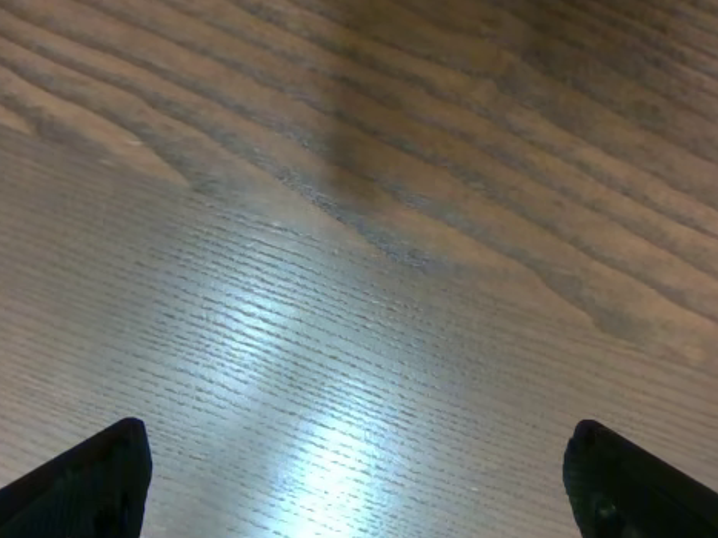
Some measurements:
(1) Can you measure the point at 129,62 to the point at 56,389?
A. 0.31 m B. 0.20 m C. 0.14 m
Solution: C. 0.14 m
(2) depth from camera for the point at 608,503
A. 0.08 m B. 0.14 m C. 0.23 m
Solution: A. 0.08 m
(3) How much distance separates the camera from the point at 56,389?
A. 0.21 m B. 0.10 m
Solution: A. 0.21 m
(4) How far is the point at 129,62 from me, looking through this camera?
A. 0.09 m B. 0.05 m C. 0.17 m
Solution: C. 0.17 m
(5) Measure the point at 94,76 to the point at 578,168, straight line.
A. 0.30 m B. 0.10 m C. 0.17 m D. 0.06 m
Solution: C. 0.17 m
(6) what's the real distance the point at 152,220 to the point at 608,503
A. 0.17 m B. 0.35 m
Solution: A. 0.17 m
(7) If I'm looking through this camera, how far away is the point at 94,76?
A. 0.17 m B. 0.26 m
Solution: A. 0.17 m
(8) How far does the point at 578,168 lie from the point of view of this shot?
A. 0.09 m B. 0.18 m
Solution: B. 0.18 m
